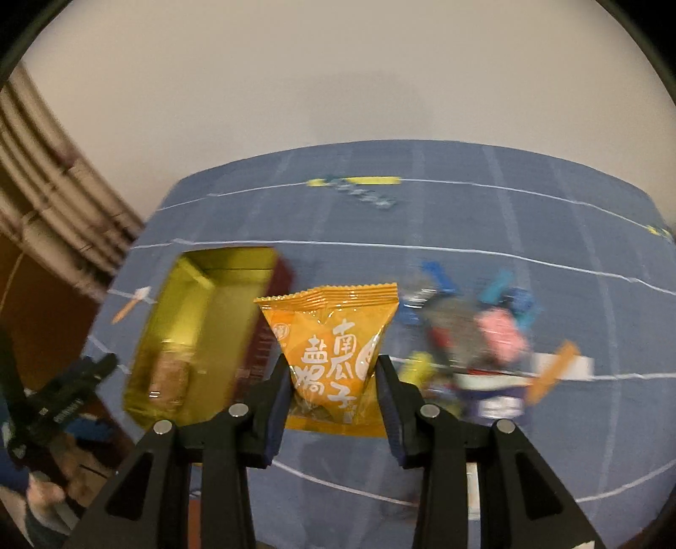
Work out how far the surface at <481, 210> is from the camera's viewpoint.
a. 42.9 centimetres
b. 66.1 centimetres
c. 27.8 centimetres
c
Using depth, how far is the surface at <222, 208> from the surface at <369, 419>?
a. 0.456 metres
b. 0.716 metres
a
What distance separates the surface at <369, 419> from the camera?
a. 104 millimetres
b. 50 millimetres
a
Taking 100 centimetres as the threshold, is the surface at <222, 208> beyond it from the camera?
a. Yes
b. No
b
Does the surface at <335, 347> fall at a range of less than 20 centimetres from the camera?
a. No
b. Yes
b
